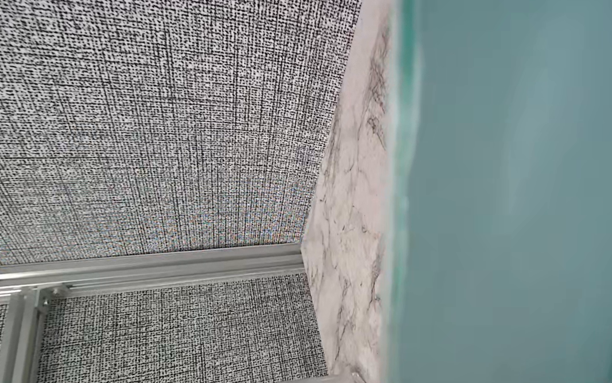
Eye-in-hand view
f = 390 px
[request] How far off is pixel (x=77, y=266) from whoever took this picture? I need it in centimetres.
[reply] 64.3 cm
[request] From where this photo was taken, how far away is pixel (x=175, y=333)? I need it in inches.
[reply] 24.7 in
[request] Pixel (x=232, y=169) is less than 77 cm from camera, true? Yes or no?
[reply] yes
